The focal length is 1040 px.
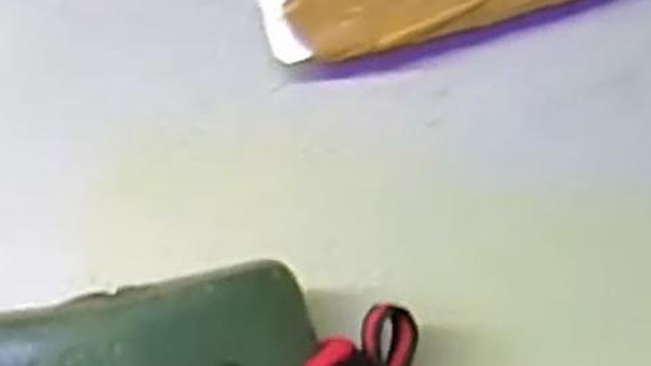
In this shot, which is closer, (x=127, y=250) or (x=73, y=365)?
(x=73, y=365)

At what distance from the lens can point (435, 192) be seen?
0.25 meters

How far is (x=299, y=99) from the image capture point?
251 millimetres

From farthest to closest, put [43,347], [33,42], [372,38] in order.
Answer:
[33,42], [372,38], [43,347]

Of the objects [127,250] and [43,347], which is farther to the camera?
[127,250]

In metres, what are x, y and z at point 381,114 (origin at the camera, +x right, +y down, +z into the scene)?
(0.014, -0.017, 0.249)

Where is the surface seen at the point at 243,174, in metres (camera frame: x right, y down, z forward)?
(-0.019, -0.002, 0.250)

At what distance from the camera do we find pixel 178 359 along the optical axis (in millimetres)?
196

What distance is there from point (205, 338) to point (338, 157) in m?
0.07

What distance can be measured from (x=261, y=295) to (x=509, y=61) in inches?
3.35

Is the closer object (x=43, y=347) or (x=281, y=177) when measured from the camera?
(x=43, y=347)

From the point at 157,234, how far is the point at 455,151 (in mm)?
73

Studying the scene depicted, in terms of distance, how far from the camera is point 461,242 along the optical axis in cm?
24.7

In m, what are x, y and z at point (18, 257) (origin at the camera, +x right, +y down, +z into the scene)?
(-0.073, 0.018, 0.251)

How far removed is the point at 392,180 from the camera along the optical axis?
0.25 metres

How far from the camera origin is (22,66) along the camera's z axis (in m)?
0.26

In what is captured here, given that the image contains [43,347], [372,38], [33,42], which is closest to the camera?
[43,347]

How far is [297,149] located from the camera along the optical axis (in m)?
0.25

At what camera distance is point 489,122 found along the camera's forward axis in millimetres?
246

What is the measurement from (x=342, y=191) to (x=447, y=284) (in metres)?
0.03

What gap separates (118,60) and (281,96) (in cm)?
4.1

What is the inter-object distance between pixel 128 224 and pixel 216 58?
45 mm

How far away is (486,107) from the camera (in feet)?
0.81
